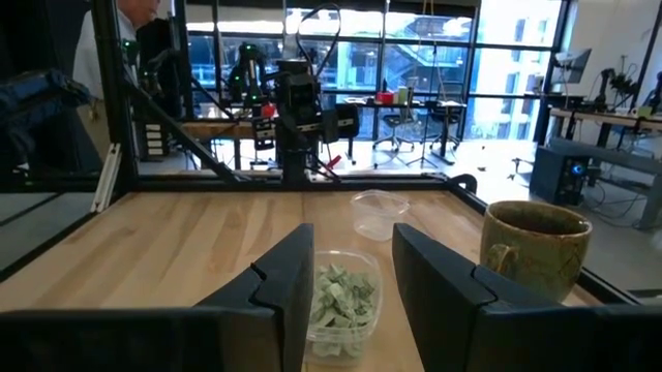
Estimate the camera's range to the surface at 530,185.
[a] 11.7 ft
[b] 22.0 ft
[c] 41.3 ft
a

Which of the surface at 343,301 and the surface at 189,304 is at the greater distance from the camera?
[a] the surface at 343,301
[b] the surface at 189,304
b

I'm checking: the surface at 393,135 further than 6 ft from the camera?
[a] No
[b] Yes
b

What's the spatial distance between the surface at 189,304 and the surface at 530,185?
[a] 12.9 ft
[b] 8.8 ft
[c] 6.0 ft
a

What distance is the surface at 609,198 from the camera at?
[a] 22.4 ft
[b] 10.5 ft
b

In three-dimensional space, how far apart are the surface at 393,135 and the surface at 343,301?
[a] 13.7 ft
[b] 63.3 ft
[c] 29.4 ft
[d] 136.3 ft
a

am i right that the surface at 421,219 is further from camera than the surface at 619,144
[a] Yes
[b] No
b

